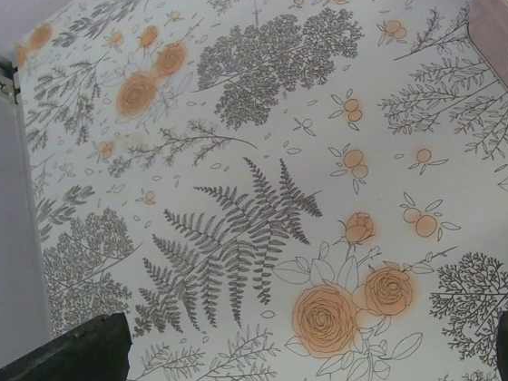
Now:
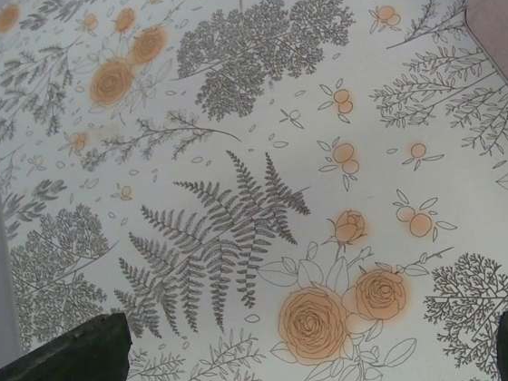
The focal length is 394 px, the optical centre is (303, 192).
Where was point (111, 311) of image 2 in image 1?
[135, 308]
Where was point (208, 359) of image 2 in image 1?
[226, 353]
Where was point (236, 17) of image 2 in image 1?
[252, 32]
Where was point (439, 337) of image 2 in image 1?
[444, 331]
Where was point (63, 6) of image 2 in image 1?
[91, 25]
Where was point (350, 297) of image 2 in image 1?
[360, 293]
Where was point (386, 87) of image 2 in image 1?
[393, 96]
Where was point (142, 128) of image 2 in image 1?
[165, 137]
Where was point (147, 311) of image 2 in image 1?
[169, 308]
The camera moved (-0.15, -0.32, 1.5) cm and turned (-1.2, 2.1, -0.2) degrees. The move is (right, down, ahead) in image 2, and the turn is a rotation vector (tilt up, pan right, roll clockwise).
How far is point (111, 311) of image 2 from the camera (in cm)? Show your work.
Same point in image 1: (135, 308)
Lens distortion: small
Corrected for the turn = (135, 308) rotated by (1.2, -2.1, 0.2) degrees = (118, 300)
Disparity in y = 300 - 311 = -11 px
Pixels from centre = 300 - 192 = 108 px
Depth = (focal length * move down - pixels from centre * move ahead) / disparity = (394 * (-0.32) - 108 * 1.5) / (-11) = (-126.08 - 162) / (-11) = -288.08 / (-11) = 26.2 cm
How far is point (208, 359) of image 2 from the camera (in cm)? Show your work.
Same point in image 1: (226, 353)
Lens distortion: small
Corrected for the turn = (226, 353) rotated by (1.2, -2.1, 0.2) degrees = (211, 344)
Disparity in y = 344 - 359 = -15 px
Pixels from centre = 344 - 192 = 152 px
Depth = (focal length * move down - pixels from centre * move ahead) / disparity = (394 * (-0.32) - 152 * 1.5) / (-15) = (-126.08 - 228) / (-15) = -354.08 / (-15) = 23.6 cm
